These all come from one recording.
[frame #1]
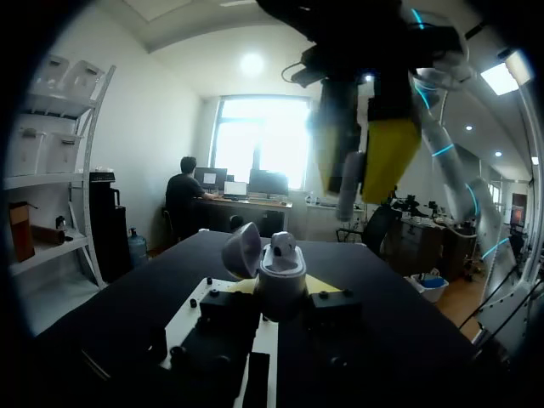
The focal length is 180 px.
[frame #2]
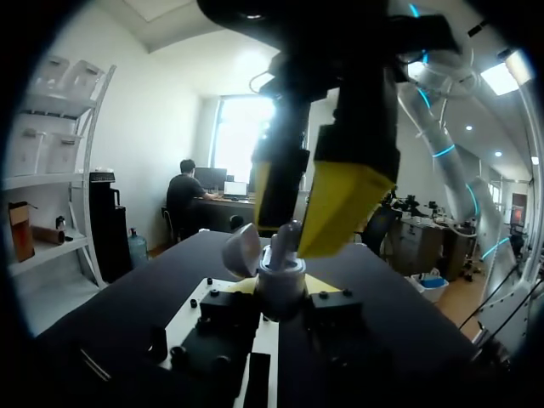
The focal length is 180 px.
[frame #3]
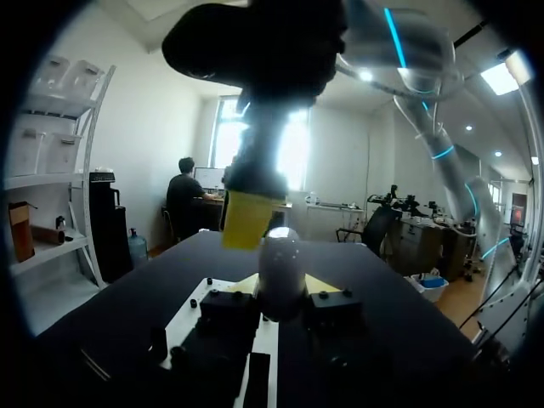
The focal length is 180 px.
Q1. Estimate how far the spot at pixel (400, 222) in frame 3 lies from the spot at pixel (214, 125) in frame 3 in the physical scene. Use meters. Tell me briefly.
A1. Around 3.0 m, point to point.

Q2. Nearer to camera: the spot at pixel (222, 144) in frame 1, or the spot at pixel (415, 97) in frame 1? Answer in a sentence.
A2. The spot at pixel (415, 97) in frame 1 is nearer the lens.

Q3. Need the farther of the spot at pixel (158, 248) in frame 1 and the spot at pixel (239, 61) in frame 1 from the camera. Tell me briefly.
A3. The spot at pixel (158, 248) in frame 1, I'd say.

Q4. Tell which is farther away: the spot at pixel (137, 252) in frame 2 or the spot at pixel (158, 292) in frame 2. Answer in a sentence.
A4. My answer is the spot at pixel (137, 252) in frame 2.

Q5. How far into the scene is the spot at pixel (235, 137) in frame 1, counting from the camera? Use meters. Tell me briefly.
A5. Estimated at 2.6 m.

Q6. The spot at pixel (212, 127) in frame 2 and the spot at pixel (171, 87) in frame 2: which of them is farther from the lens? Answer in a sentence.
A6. The spot at pixel (212, 127) in frame 2 is deeper.

